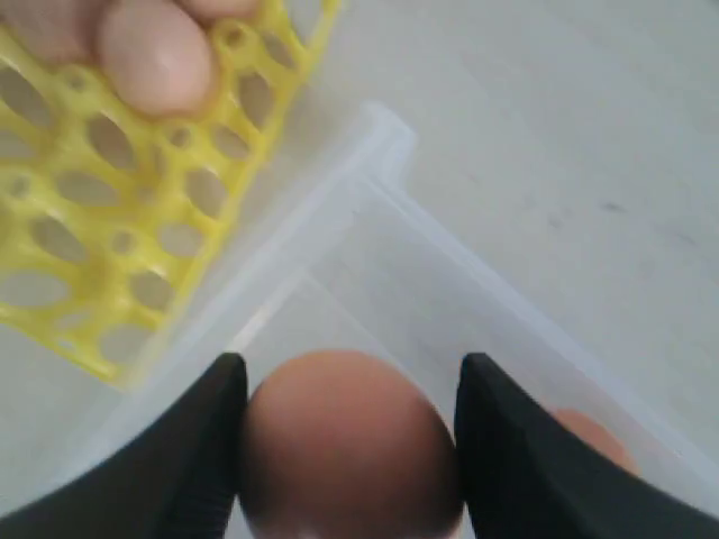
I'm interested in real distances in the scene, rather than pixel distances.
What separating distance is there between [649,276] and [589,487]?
0.651 ft

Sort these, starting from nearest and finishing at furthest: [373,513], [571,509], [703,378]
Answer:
1. [571,509]
2. [373,513]
3. [703,378]

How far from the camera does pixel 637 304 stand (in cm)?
24.1

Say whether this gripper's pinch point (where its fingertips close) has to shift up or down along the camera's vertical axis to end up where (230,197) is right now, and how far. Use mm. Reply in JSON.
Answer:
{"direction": "up", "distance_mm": 53}

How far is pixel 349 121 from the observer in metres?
0.264

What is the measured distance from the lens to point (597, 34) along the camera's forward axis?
26.8 centimetres

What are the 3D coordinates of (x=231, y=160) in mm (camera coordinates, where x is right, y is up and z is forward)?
(-57, 38, 250)

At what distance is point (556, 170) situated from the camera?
0.254 meters

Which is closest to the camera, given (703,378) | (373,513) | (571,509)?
(571,509)

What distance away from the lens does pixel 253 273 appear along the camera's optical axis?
252mm

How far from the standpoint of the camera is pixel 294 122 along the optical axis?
0.871 feet

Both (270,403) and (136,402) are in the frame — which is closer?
(270,403)

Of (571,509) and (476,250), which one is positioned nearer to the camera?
(571,509)

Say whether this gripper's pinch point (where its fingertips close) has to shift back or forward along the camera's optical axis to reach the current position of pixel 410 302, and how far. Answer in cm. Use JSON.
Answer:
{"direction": "forward", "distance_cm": 12.6}

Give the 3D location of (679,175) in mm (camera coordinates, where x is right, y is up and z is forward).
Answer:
(144, 31, 251)

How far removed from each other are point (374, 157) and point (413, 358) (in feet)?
0.307

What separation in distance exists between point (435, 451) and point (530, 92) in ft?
0.679

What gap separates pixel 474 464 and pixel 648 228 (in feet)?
0.604

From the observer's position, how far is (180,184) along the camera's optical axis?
0.238 meters

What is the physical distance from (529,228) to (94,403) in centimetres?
20.6

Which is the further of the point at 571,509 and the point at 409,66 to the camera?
the point at 409,66

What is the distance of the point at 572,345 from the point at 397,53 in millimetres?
158

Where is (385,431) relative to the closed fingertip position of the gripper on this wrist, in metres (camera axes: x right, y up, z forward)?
(0.006, -0.002, -0.020)

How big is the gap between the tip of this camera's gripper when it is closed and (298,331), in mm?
129

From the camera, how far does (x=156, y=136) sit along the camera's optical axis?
0.777ft

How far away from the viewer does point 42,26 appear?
0.759 ft

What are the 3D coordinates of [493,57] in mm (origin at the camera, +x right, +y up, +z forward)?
(66, 90, 269)
